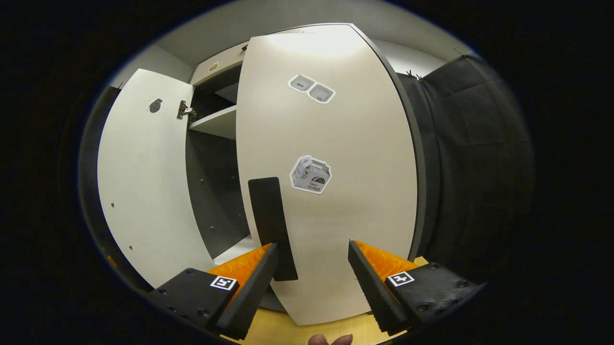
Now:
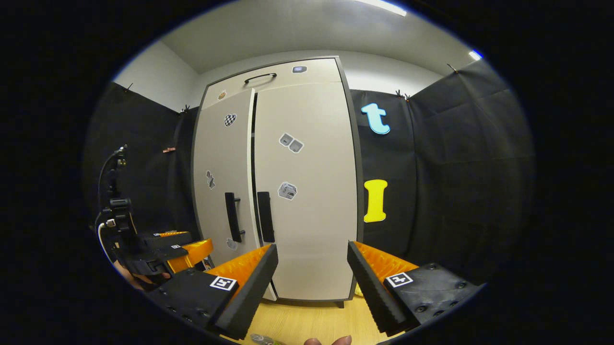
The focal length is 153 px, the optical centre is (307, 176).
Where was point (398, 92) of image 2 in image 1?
[409, 72]
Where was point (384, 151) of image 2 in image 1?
hidden
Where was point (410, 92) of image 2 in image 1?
[421, 73]
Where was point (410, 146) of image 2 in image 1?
[430, 127]
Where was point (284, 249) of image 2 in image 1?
[310, 264]
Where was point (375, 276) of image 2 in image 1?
on the gripper
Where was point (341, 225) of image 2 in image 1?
[397, 222]
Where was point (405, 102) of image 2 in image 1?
[418, 82]
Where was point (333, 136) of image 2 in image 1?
[372, 92]
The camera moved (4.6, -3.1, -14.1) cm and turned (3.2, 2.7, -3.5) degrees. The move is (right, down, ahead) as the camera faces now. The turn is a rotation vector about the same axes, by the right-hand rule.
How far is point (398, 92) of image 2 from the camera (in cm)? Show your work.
Match in image 1: (409, 72)
Lens distortion: too large to triangulate
Depth ≈ 103.8 cm
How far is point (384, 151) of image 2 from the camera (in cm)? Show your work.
Match in image 1: hidden, so can't triangulate
Depth ≈ 95.3 cm
